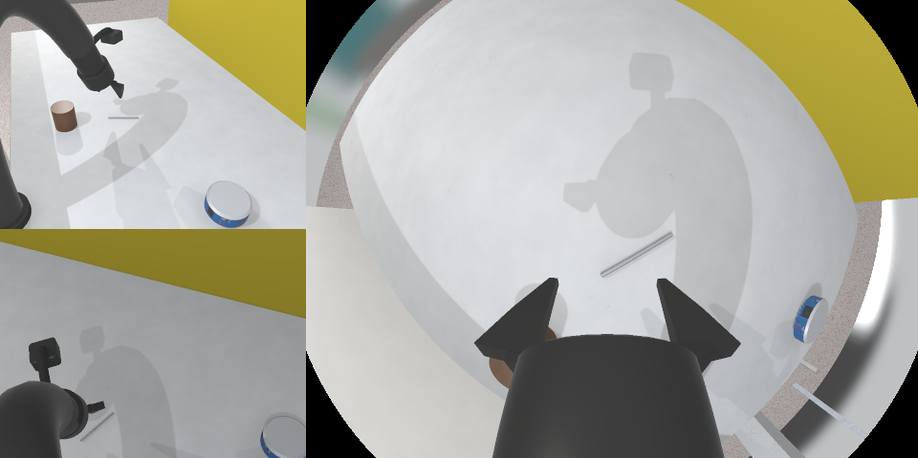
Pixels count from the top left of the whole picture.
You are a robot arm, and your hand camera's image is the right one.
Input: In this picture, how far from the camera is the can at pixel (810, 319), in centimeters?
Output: About 19.4 cm.
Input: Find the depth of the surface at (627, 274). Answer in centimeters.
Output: About 20.3 cm.
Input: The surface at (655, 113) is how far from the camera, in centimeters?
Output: About 20.4 cm.
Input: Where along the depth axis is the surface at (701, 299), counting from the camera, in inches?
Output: About 8.3 in.
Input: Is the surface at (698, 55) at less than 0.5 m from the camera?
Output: Yes.
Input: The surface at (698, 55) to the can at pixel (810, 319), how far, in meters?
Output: About 0.447 m.
